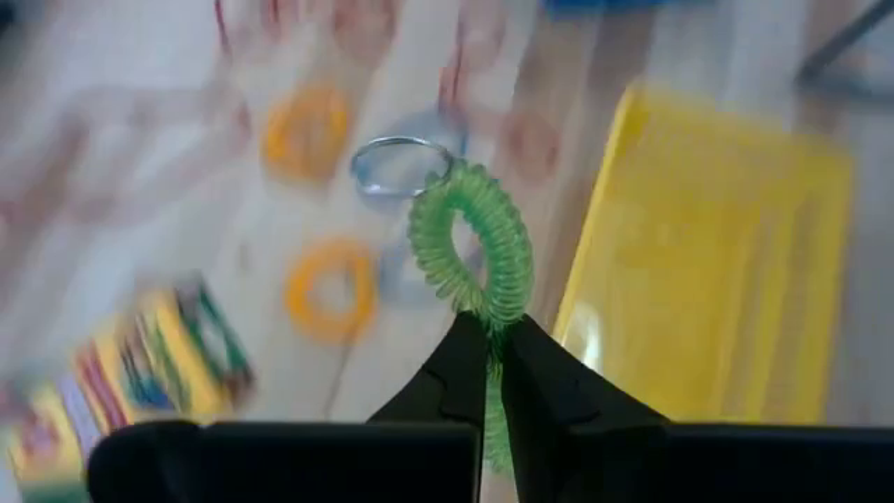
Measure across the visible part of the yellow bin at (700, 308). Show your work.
Actual span ≈ 14.8 cm
Edges: (583, 230), (838, 303)
Span in pixels = sqrt((838 - 583)^2 + (303 - 230)^2) = 265 px
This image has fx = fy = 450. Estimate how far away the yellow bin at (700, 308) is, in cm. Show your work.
Distance from the camera = focal length * actual span / span in pixels = 450 * 14.8 / 265 = 25.1 cm
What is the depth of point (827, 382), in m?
0.243
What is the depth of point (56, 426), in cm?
22.3
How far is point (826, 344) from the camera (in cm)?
24.4
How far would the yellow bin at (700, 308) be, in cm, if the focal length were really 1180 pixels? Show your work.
Distance from the camera = focal length * actual span / span in pixels = 1180 * 14.8 / 265 = 65.9 cm
